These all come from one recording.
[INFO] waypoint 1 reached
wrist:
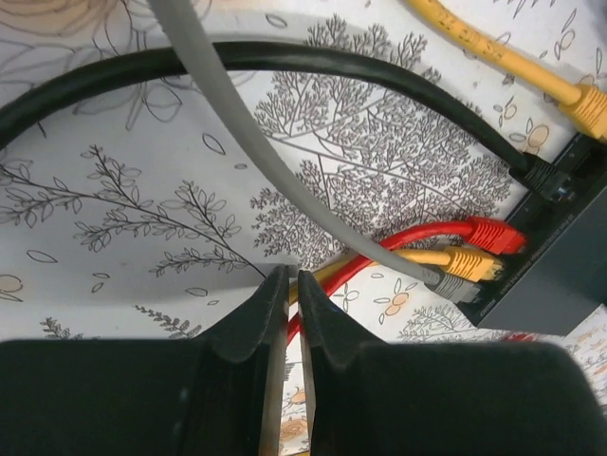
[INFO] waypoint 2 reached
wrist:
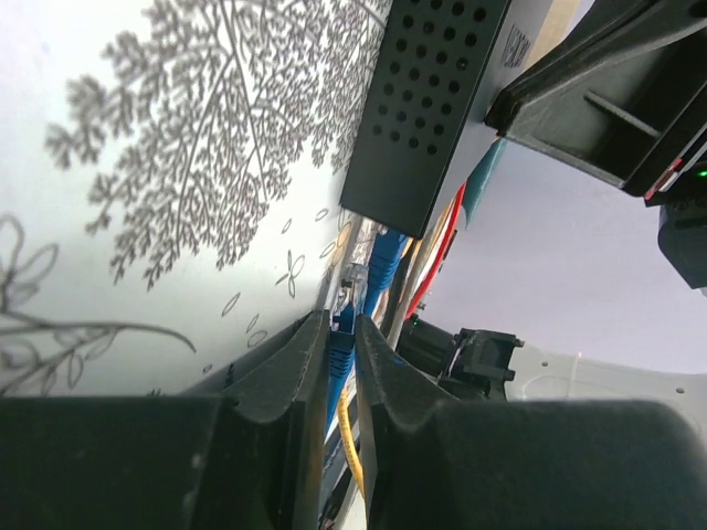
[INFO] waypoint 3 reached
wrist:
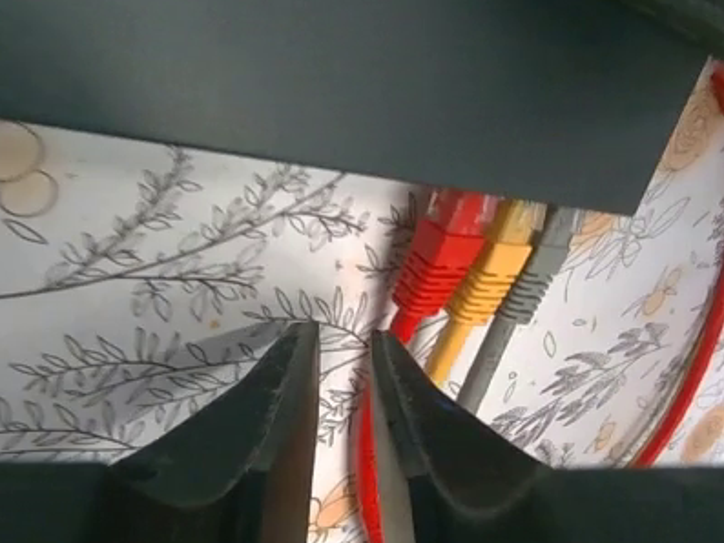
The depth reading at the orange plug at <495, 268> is 161 mm.
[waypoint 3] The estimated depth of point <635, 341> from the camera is 264 mm.
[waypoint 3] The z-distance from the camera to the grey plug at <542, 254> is 170 mm.
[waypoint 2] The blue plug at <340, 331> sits 143 mm from the camera.
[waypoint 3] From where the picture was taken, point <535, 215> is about 160 mm away.
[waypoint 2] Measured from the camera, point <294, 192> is 93 mm away.
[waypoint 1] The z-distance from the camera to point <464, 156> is 147 mm.
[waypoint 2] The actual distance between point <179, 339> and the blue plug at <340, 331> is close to 73 mm.
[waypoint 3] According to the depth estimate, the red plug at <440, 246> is 149 mm from the camera.
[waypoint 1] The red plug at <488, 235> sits 168 mm from the camera.
